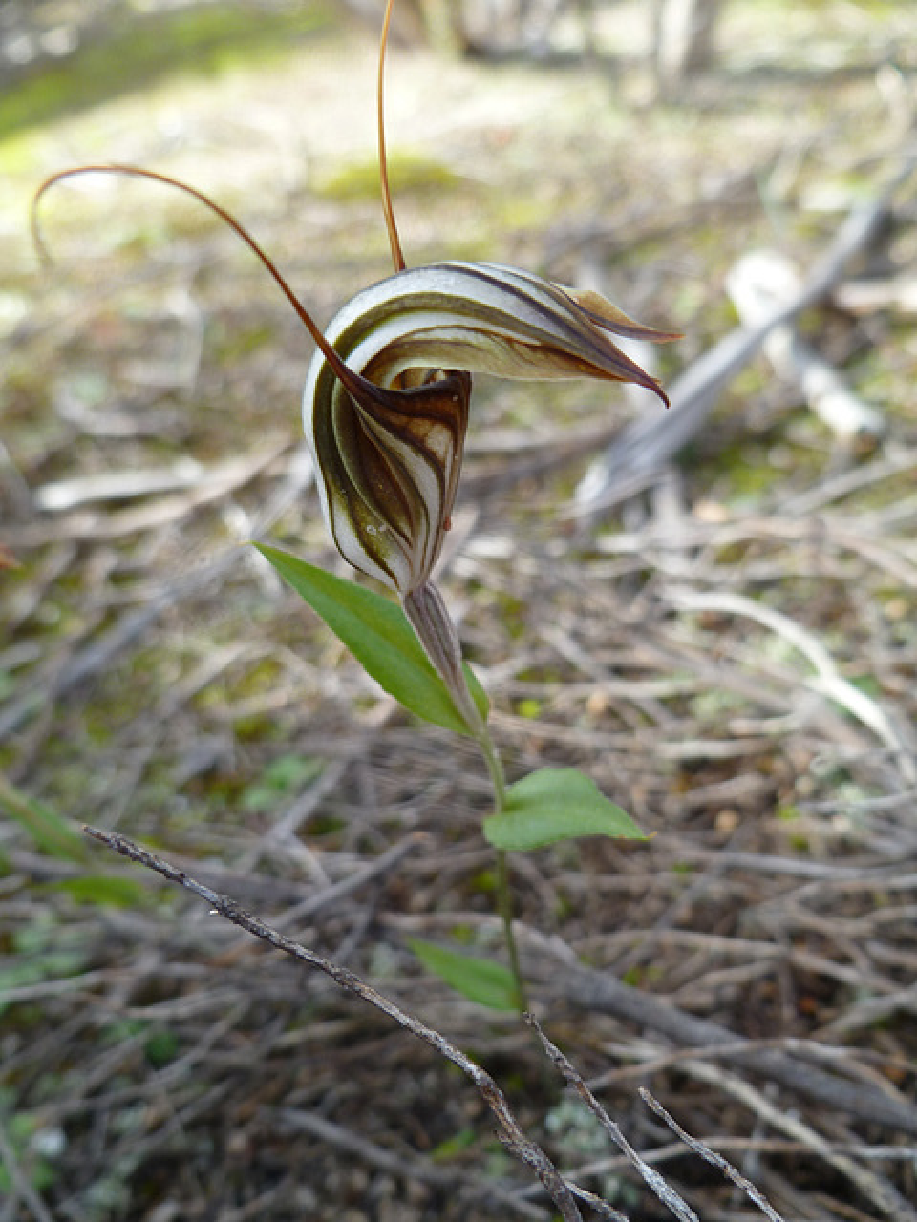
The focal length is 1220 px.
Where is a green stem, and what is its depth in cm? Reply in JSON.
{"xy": [455, 682], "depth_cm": 11.6}
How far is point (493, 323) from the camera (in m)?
0.087
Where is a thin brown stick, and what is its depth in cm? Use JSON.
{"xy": [373, 999], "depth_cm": 9.7}
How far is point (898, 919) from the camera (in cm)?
15.4
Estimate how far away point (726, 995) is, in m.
0.154
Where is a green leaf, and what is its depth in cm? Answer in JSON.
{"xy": [377, 638], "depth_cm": 12.1}
